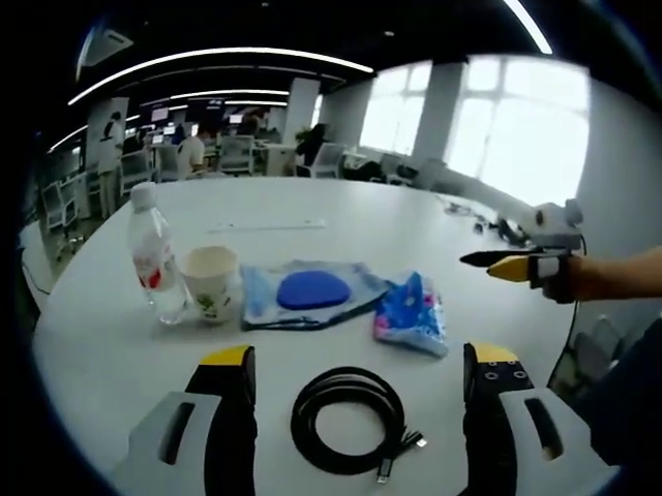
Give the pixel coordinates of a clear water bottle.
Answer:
(154, 264)

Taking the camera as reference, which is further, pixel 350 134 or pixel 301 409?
pixel 350 134

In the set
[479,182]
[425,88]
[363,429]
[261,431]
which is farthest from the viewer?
[425,88]

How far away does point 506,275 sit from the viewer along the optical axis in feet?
0.60

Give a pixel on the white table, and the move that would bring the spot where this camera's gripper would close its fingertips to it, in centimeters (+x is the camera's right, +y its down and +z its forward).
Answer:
(341, 212), offset (-3.0, -18.2, 54.8)

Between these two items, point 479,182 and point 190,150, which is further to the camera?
point 479,182

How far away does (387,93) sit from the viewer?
323.3cm

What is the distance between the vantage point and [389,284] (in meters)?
0.36

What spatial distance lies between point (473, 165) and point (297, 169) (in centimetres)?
221.9

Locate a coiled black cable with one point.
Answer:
(347, 419)

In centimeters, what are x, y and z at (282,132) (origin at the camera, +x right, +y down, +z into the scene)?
(-167.0, -293.6, 450.3)

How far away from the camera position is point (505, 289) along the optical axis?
1.459ft

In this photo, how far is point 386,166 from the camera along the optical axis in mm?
2764

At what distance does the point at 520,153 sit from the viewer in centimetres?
157.1

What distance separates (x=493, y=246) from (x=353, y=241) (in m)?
0.57

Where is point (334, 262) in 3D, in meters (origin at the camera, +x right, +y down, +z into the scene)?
(-0.031, 0.014, 0.390)

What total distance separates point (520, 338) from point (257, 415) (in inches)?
16.99

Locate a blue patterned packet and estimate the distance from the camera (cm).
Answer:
(409, 314), 29.3 cm

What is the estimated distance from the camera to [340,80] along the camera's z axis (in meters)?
4.13

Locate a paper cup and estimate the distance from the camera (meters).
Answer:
(210,299), 0.209 meters

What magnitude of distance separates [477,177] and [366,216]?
6.993 ft

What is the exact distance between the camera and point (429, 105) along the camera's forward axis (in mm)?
2485
